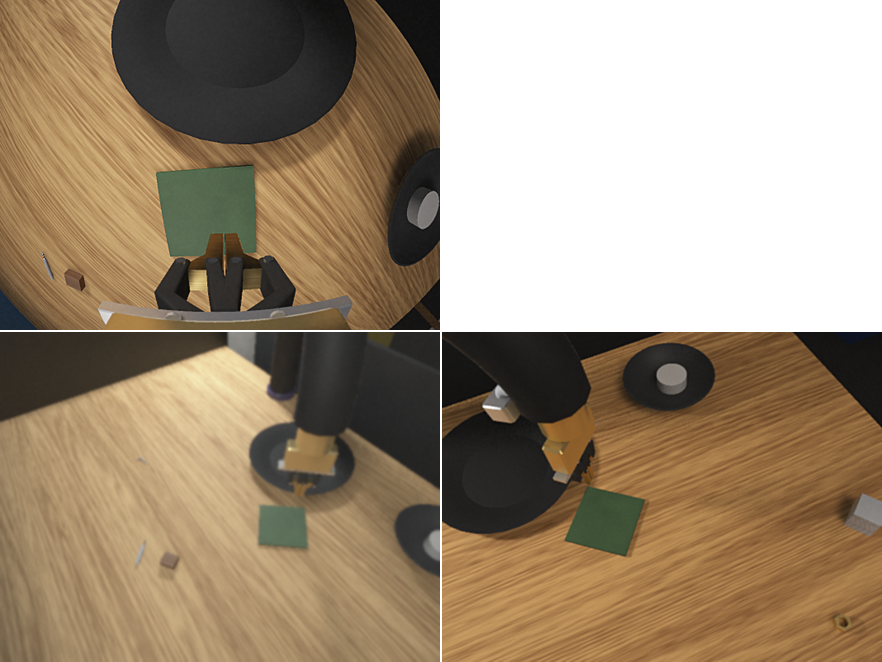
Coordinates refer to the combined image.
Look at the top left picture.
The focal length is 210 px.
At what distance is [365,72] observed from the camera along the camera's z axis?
0.625ft

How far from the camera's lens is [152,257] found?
23.0cm

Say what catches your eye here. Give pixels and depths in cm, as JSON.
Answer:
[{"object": "tile", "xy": [207, 207], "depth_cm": 21.3}, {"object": "plug", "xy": [48, 266], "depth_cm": 23.6}, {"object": "block", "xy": [74, 280], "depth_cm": 22.7}, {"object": "cylinder", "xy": [423, 207], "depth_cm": 18.7}, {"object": "bowl", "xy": [402, 230], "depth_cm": 21.6}, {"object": "plate", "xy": [234, 53], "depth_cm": 18.9}]

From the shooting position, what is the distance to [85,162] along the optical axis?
0.21 metres

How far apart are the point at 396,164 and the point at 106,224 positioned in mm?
369

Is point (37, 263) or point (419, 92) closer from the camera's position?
point (419, 92)

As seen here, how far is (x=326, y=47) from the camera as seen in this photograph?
17.8 cm

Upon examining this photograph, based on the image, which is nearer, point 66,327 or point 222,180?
point 222,180

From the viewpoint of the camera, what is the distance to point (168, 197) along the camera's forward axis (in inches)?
8.34

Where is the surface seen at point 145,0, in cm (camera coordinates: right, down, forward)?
(-7.9, -17.6, 17.0)

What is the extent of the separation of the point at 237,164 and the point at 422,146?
26.6cm

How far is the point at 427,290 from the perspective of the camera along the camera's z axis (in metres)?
0.24

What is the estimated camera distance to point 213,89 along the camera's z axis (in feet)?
0.64

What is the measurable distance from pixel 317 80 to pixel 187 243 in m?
0.22

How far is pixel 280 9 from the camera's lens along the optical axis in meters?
0.18

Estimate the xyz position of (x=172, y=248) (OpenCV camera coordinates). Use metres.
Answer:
(-0.053, 0.093, 0.221)
